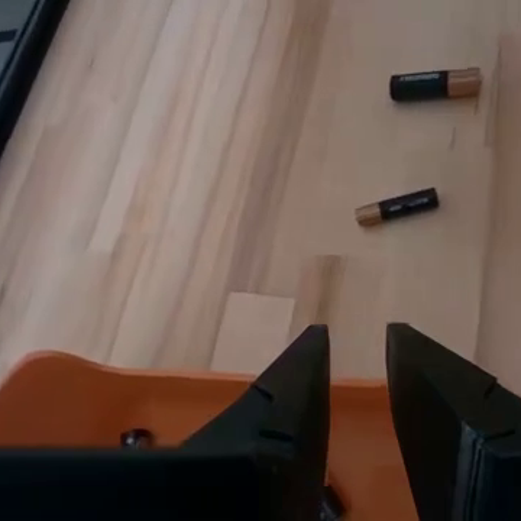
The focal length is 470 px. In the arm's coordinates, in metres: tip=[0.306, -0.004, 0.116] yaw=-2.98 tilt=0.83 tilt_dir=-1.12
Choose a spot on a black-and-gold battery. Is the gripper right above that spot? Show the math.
Black-and-gold battery: at (400, 207)
Spot straight below the gripper: (411, 412)
Offset right in the picture ≈ 0.005 m, after correcting for the viewing angle (in raw pixels, the point is left of the landing spot)
Offset up in the picture ≈ 0.099 m
Picture right, in the arm's axes = (cos(yaw), sin(yaw)) = (cos(-2.98), sin(-2.98)) = (-0.987, -0.161)
Picture up, in the arm's axes = (-sin(yaw), cos(yaw)) = (0.161, -0.987)
Move = offset right × picture right + offset up × picture up = 0.005 × (-0.987, -0.161) + 0.099 × (0.161, -0.987) = (0.011, -0.099) m
Target = tip + move = (0.306, -0.004) + (0.011, -0.099) = (0.317, -0.103) m
Distance to move = √(0.011² + (-0.099)²) = 0.100 m
Lined up (within 0.02 m)? 0.100 ≥ 0.02, so no
